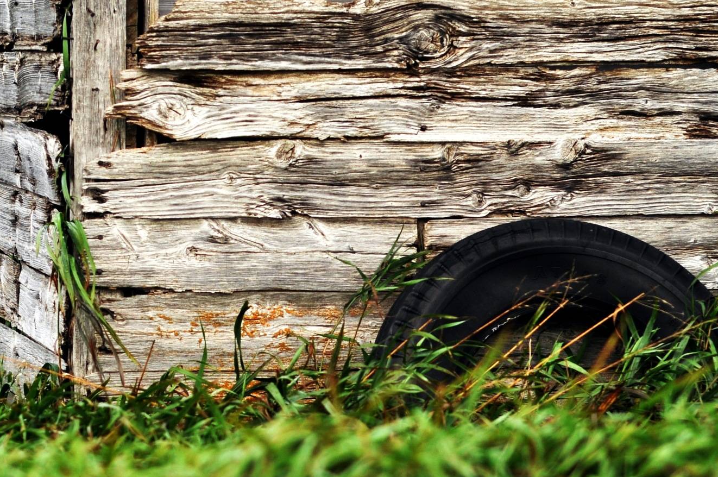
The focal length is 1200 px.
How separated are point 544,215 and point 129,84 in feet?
5.67

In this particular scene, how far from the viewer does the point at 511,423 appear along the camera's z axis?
3.31 m

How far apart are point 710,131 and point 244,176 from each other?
6.29 feet

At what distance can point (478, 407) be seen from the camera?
3993 millimetres

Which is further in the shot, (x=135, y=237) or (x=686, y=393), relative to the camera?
(x=135, y=237)

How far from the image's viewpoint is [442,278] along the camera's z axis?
4.56m

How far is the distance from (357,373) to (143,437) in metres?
1.10

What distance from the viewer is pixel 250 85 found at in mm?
4588

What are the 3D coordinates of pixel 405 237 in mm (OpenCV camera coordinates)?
(184, -5, 4801)

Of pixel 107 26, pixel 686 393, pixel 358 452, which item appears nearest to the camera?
pixel 358 452

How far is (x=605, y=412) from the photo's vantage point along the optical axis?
158 inches

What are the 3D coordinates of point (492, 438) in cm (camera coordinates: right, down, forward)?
(37, 55, 333)

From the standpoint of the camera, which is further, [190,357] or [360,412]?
[190,357]

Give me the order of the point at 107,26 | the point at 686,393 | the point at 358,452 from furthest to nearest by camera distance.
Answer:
1. the point at 107,26
2. the point at 686,393
3. the point at 358,452

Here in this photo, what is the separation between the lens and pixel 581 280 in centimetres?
468

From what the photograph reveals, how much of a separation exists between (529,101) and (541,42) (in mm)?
236

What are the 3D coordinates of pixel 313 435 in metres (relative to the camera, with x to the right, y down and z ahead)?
(-0.12, 0.50, 3.02)

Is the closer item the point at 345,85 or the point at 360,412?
the point at 360,412

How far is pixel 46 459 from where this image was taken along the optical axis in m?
3.23

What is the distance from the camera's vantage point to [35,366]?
15.5 ft

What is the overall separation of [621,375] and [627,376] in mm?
21

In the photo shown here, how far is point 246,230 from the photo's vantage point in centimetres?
464

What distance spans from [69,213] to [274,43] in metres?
1.01
